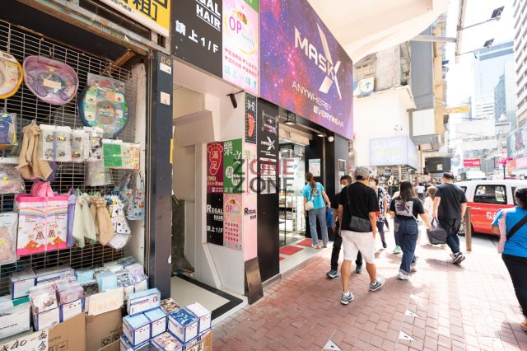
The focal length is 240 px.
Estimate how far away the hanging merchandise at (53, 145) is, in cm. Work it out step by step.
Edges: (55, 125), (55, 161)
True span ≈ 28.2 cm
Span in pixels = 161 - 125 = 36 px
Distance = focal length × true span / span in pixels = 240 × 28.2 / 36 = 188.0 cm
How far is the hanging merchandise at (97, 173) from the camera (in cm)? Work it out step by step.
Edges: (98, 160), (98, 186)
True span ≈ 23.7 cm
Span in pixels = 186 - 160 = 26 px
Distance = focal length × true span / span in pixels = 240 × 23.7 / 26 = 218.8 cm
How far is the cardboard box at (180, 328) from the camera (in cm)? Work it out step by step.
Edges: (183, 308), (184, 343)
True span ≈ 28.9 cm
Span in pixels = √((184 - 183)² + (343 - 308)²) = 35 px
Distance = focal length × true span / span in pixels = 240 × 28.9 / 35 = 198.2 cm
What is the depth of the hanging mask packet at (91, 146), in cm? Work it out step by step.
Edges: (93, 126), (93, 161)
True span ≈ 29.5 cm
Span in pixels = 161 - 126 = 35 px
Distance = focal length × true span / span in pixels = 240 × 29.5 / 35 = 202.3 cm
